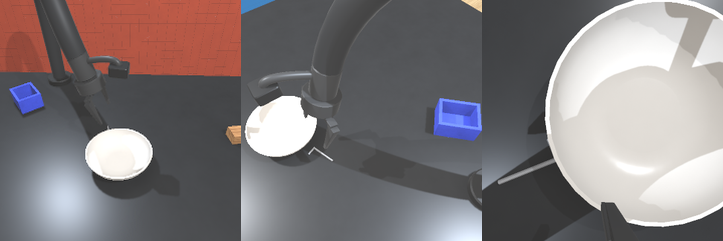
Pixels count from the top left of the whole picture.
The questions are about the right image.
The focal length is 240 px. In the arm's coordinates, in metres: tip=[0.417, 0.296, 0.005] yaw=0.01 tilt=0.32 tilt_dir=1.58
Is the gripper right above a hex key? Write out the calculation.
Hex key: pixel (527, 170)
Spot straight below the gripper: (544, 172)
Error right in the picture ≈ -0.014 m
Error up in the picture ≈ 0.002 m
Picture right, in the arm's axes = (cos(yaw), sin(yaw)) = (cos(0.01), sin(0.01)) = (1.000, 0.010)
Picture up, in the arm's axes = (-sin(yaw), cos(yaw)) = (-0.010, 1.000)
Move = error right × picture right + error up × picture up = -0.014 × (1.000, 0.010) + 0.002 × (-0.010, 1.000) = (-0.014, 0.002) m
Target = tip + move = (0.417, 0.296) + (-0.014, 0.002) = (0.403, 0.298) m
Length of the move = √((-0.014)² + 0.002²) = 0.014 m
Lined up (within 0.02 m)? 0.014 < 0.02, so yes
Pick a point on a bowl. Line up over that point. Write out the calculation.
Bowl: pixel (659, 111)
Spot straight below the gripper: (544, 172)
Error right in the picture ≈ 0.100 m
Error up in the picture ≈ 0.053 m
Picture right, in the arm's axes = (cos(yaw), sin(yaw)) = (cos(0.01), sin(0.01)) = (1.000, 0.010)
Picture up, in the arm's axes = (-sin(yaw), cos(yaw)) = (-0.010, 1.000)
Move = error right × picture right + error up × picture up = 0.100 × (1.000, 0.010) + 0.053 × (-0.010, 1.000) = (0.099, 0.054) m
Target = tip + move = (0.417, 0.296) + (0.099, 0.054) = (0.516, 0.350) m
Length of the move = √(0.099² + 0.054²) = 0.113 m
Already lined up (within 0.02 m)? 0.113 ≥ 0.02, so no
